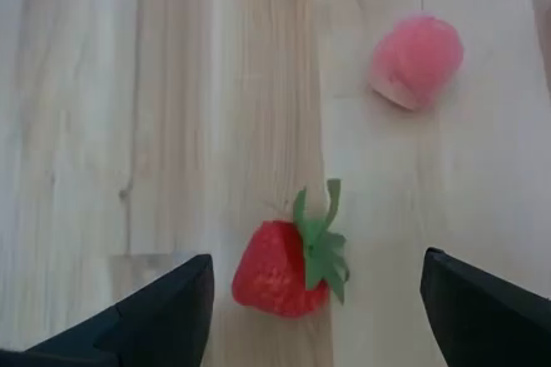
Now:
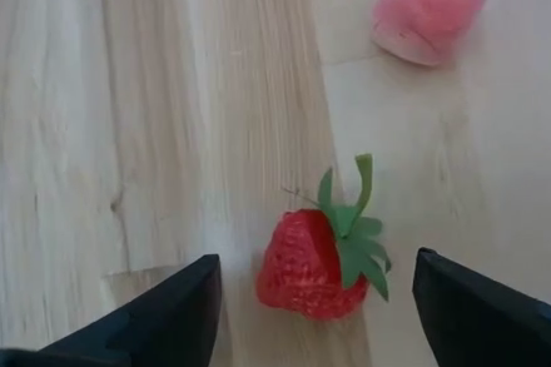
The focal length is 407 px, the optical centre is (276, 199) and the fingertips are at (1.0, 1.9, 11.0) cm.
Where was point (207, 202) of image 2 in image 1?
[207, 200]
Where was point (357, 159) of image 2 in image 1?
[328, 182]
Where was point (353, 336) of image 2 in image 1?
[320, 335]
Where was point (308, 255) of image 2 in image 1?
[278, 259]
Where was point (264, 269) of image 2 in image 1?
[240, 269]
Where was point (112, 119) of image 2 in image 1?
[131, 118]
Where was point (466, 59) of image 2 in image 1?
[443, 109]
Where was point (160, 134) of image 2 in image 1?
[173, 137]
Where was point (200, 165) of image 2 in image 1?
[205, 168]
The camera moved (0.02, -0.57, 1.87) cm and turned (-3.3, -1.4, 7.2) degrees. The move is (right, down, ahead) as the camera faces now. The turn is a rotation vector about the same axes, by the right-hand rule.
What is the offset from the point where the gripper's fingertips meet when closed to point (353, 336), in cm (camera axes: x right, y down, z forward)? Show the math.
In image 1: (320, 335)
Lens distortion: small
With the camera's turn undone = (320, 335) rotated by (3.3, 1.4, -7.2) degrees = (344, 303)
Parallax in y = 303 - 336 = -33 px
Pixels from centre = 303 - 199 = 104 px
Depth = (focal length × move down - pixels from centre × move ahead) / parallax = (407 × (-0.57) - 104 × 1.87) / (-33) = (-231.99 - 194.48) / (-33) = -426.47 / (-33) = 12.9 cm
Right of the camera = (x - centre x) × depth / focal length = (353 - 276) × 12.9 / 407 = 2.4 cm
Down from the camera = (y - centre y) × depth / focal length = (336 - 199) × 12.9 / 407 = 4.3 cm
From the fingertips = (right, down, depth) - fingertips = (2.4, 4.3, 12.9) - (1.0, 1.9, 11.0) = (1.4, 2.4, 1.9) cm
Would the fingertips close on that exact spot? no
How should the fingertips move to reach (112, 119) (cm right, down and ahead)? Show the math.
In image 1: (131, 118)
Lens distortion: small
With the camera's turn undone = (131, 118) rotated by (3.3, 1.4, -7.2) degrees = (130, 113)
Parallax in x = 130 - 112 = 18 px
Pixels from centre = 130 - 276 = -146 px
Depth = (focal length × move right - pixels from centre × move ahead) / parallax = (407 × 0.02 - (-146) × 1.87) / 18 = (8.14 - (-273.02)) / 18 = 281.16 / 18 = 15.6 cm
Right of the camera = (x - centre x) × depth / focal length = (112 - 276) × 15.6 / 407 = -6.3 cm
Down from the camera = (y - centre y) × depth / focal length = (119 - 199) × 15.6 / 407 = -3.1 cm
From the fingertips = (right, down, depth) - fingertips = (-6.3, -3.1, 15.6) - (1.0, 1.9, 11.0) = (-7.3, -5.0, 4.6) cm
Would the fingertips close on that exact spot? no
